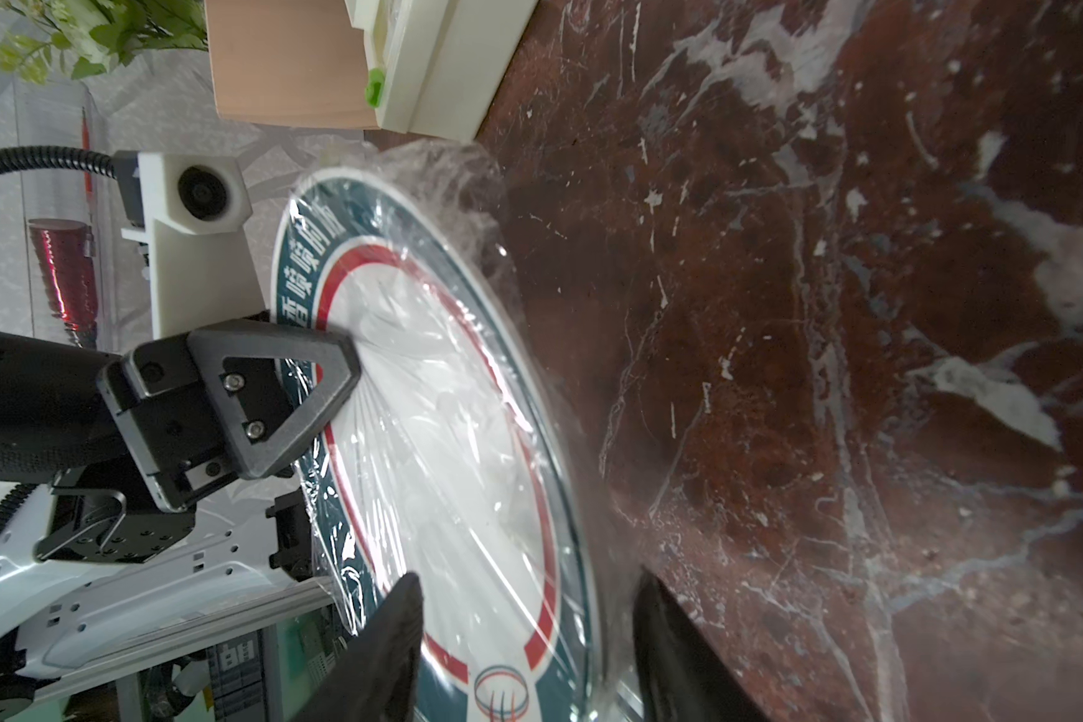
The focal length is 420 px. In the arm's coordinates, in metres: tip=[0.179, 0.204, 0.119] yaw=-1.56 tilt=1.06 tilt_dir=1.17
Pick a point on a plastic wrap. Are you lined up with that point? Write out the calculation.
Plastic wrap: pixel (436, 479)
Where the gripper would land if lowered vertically: (790, 482)
Offset right in the picture ≈ -0.053 m
Offset up in the picture ≈ 0.007 m
Picture right, in the arm's axes = (cos(yaw), sin(yaw)) = (cos(-1.56), sin(-1.56)) = (0.011, -1.000)
Picture up, in the arm's axes = (-sin(yaw), cos(yaw)) = (1.000, 0.011)
Move = offset right · picture right + offset up · picture up = -0.053 · (0.011, -1.000) + 0.007 · (1.000, 0.011) = (0.006, 0.053) m
Goal = tip + move = (0.179, 0.204) + (0.006, 0.053) = (0.185, 0.257) m
Distance to move = √(0.006² + 0.053²) = 0.053 m
Lined up (within 0.02 m)? 0.053 ≥ 0.02, so no
